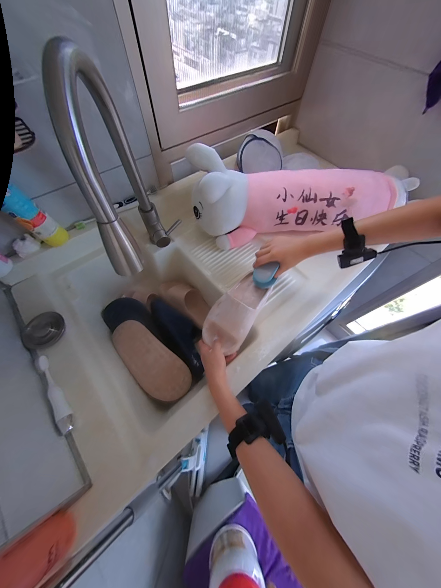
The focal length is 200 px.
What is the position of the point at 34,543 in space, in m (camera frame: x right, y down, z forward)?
(-0.255, 0.341, 0.276)

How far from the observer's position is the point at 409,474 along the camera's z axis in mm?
154

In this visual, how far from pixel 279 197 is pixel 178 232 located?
31.5 cm

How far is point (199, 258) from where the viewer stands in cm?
61.1

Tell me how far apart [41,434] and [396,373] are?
1.734 feet

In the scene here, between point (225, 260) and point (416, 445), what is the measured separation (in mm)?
511

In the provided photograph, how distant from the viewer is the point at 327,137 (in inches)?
38.75

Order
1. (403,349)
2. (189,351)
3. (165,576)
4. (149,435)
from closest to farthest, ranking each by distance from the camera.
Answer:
(403,349), (149,435), (189,351), (165,576)

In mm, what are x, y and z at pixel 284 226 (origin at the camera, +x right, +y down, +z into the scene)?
(189, -202, 582)

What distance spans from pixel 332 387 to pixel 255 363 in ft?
0.604

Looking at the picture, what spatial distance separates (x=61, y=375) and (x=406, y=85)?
59.80 inches

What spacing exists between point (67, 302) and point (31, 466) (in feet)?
1.102

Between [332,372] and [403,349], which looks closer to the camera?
[403,349]

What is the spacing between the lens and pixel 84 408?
387 millimetres

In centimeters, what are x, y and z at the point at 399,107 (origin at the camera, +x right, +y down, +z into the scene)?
(78.7, -82.4, 85.0)

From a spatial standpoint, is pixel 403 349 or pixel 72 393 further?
pixel 72 393

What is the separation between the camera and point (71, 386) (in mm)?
404

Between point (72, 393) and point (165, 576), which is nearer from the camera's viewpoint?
point (72, 393)

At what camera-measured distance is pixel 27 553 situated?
0.868 ft

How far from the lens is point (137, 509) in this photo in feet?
1.509

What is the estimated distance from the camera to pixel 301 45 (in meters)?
0.610

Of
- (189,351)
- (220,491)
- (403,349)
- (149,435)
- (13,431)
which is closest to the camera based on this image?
(403,349)

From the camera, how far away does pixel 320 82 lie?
76.4 centimetres
